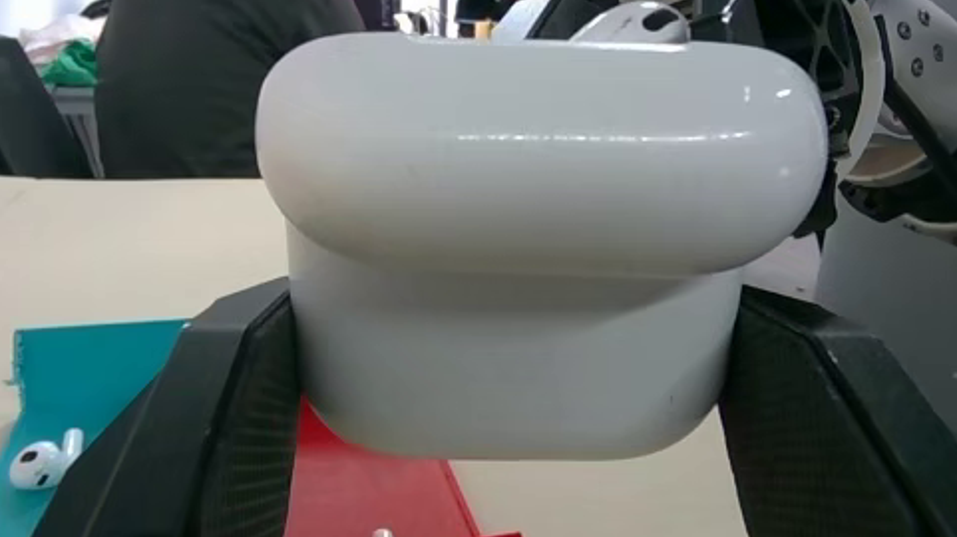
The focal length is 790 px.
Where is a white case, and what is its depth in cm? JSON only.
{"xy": [540, 237], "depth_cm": 7.2}
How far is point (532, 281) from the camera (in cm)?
8.1
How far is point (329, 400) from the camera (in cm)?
9.2
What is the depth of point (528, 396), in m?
0.086
